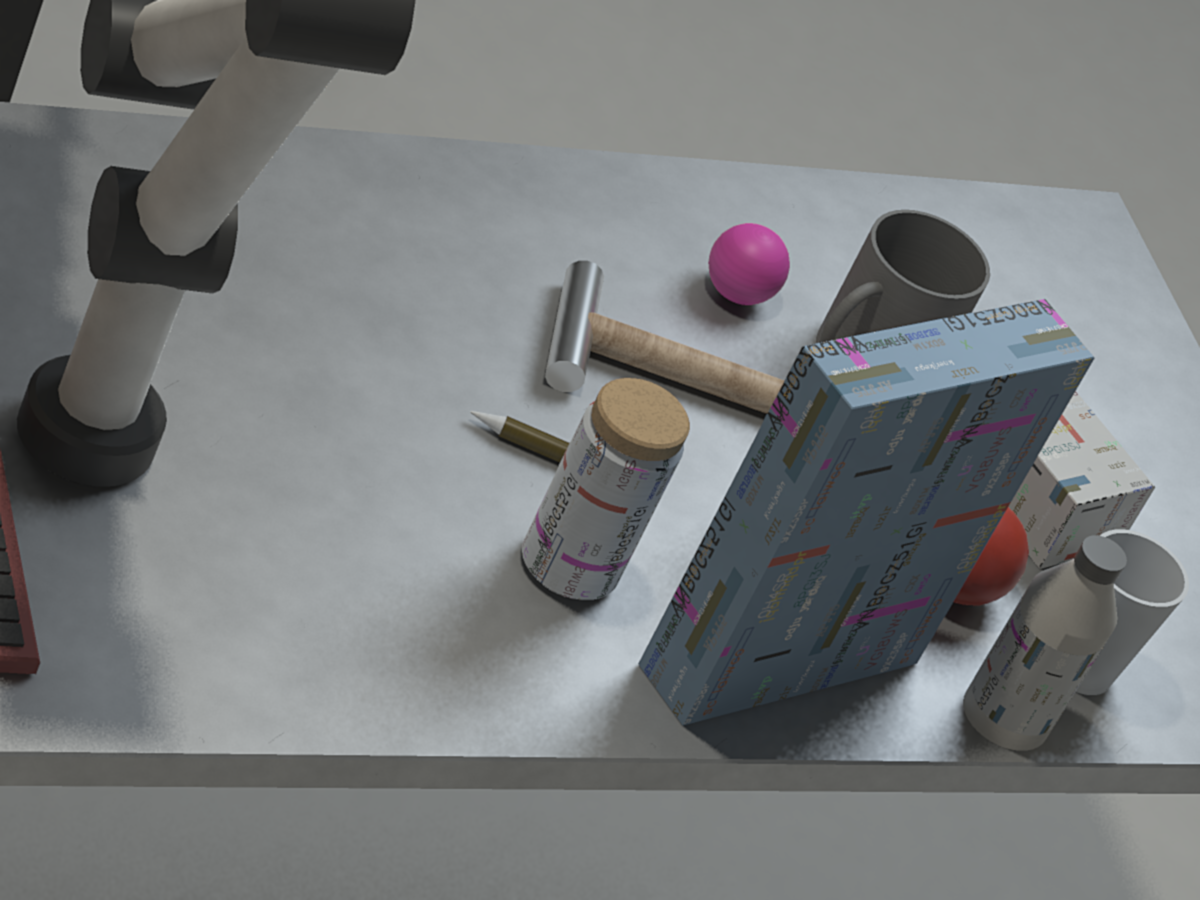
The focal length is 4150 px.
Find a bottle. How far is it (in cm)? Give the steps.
Location: (1046, 648)
Edges: (1011, 616), (1091, 665)
Span in the image = √((1091 − 1011)² + (665 − 616)²) = 94 px
Real span ≈ 5.9 cm
Distance = focal length × real span ÷ span in the image = 4150 × 5.9 ÷ 94 = 260.5 cm
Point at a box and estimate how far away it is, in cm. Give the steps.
Location: (862, 507)
Edges: (740, 709), (970, 313)
Span in the image = √((970 − 740)² + (709 − 313)²) = 458 px
Real span ≈ 29.7 cm
Distance = focal length × real span ÷ span in the image = 4150 × 29.7 ÷ 458 = 269.1 cm
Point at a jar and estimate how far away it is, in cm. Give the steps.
Location: (606, 489)
Edges: (554, 591), (657, 385)
Span in the image = √((657 − 554)² + (591 − 385)²) = 230 px
Real span ≈ 14.9 cm
Distance = focal length × real span ÷ span in the image = 4150 × 14.9 ÷ 230 = 268.8 cm
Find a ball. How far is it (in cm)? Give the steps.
Location: (749, 263)
Edges: (720, 292), (777, 235)
Span in the image = √((777 − 720)² + (292 − 235)²) = 81 px
Real span ≈ 5.6 cm
Distance = focal length × real span ÷ span in the image = 4150 × 5.6 ÷ 81 = 286.9 cm
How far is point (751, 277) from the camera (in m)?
2.851
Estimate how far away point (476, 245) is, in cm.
283.4
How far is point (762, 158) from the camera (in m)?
4.413
